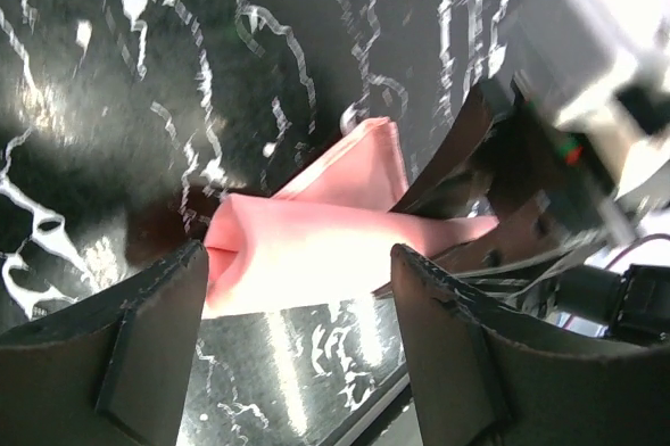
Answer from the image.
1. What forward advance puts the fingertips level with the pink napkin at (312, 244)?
That'd be 2.2 centimetres.
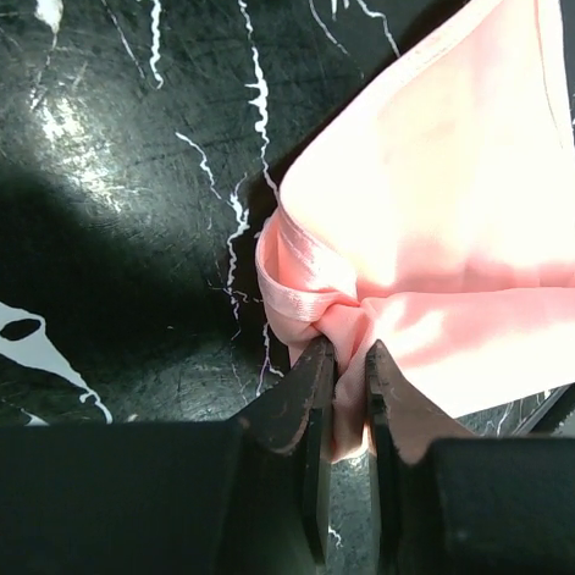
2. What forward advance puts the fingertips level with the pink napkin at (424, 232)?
That'd be 5.3 centimetres.
